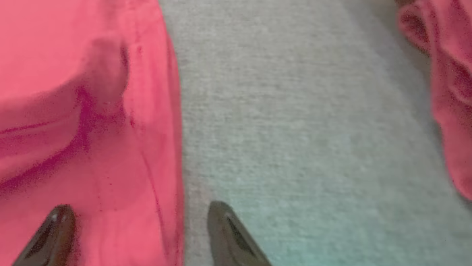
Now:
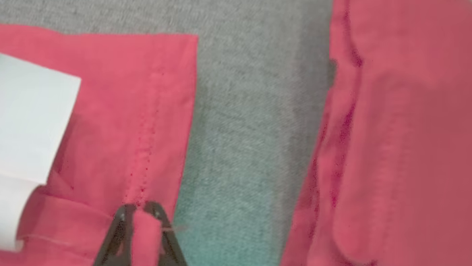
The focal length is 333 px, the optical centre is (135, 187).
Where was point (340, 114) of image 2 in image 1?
[445, 6]
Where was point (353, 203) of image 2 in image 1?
out of view
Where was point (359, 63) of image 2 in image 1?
out of view
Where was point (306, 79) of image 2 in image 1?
[370, 31]
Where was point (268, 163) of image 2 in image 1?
[379, 91]
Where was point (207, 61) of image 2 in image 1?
[279, 33]
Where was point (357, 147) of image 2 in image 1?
out of view
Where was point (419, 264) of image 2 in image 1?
out of view
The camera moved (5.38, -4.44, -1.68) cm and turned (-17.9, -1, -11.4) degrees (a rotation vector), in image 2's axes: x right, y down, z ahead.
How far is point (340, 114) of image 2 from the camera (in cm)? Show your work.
Same point in image 1: (445, 6)
Lens distortion: too large to triangulate
Depth ≈ 9.9 cm
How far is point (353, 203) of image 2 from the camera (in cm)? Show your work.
Same point in image 1: out of view, so can't triangulate
Depth ≈ 9.1 cm
